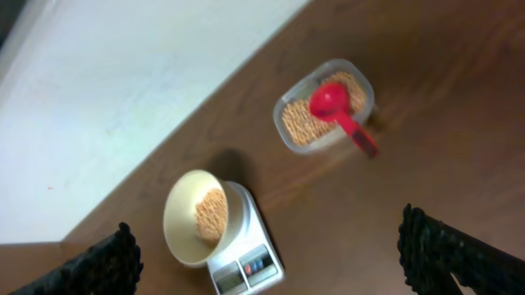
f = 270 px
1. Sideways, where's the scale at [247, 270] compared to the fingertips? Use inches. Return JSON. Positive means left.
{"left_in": 1.0}
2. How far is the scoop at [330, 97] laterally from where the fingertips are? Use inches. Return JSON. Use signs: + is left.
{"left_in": -4.4}
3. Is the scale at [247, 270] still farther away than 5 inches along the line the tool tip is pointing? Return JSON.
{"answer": true}
